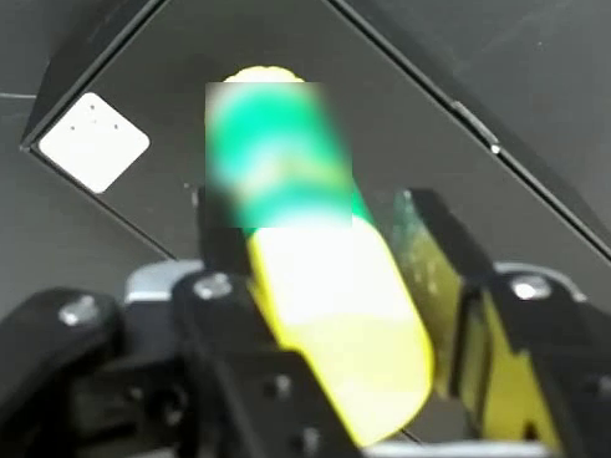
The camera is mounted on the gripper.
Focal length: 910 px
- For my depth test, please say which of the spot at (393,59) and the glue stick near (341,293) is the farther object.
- the spot at (393,59)
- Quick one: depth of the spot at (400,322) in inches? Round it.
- approx. 6 in
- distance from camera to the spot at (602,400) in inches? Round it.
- approx. 4 in
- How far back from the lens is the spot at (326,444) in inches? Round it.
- approx. 4 in
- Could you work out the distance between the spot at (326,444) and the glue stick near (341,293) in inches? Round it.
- approx. 2 in
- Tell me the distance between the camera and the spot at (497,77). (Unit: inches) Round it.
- approx. 14 in
